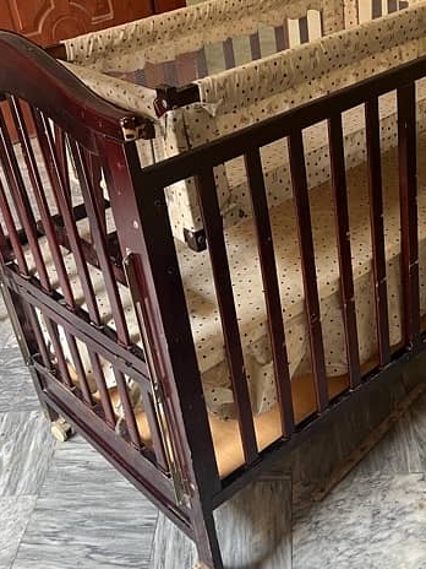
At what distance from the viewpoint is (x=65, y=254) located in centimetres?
166

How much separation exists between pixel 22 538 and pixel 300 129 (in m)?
1.02

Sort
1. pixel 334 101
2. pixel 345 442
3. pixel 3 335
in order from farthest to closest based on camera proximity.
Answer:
pixel 3 335, pixel 345 442, pixel 334 101

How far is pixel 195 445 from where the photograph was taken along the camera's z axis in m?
1.22

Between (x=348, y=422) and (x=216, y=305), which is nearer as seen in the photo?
(x=216, y=305)

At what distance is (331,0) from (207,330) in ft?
3.95

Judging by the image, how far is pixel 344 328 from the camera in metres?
1.41

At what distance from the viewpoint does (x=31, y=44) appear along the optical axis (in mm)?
1038

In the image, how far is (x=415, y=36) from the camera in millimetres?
1437

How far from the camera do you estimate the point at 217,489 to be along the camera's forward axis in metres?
1.30

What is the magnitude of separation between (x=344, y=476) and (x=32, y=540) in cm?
66

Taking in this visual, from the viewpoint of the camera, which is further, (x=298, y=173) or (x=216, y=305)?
(x=216, y=305)

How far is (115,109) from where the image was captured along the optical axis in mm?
928

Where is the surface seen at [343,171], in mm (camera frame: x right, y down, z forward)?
(224, -195, 1218)

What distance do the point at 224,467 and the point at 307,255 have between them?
42 cm

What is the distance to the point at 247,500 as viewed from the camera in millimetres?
1561

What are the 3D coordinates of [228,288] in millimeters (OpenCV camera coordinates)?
(25, 6, 1150)

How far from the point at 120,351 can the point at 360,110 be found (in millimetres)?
876

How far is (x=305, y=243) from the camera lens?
1.23 m

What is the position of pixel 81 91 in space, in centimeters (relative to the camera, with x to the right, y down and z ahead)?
(-18, -26, 97)

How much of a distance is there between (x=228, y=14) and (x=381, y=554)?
1.29 metres

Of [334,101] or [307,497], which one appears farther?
[307,497]

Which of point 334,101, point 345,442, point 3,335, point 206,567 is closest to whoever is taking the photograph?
point 334,101
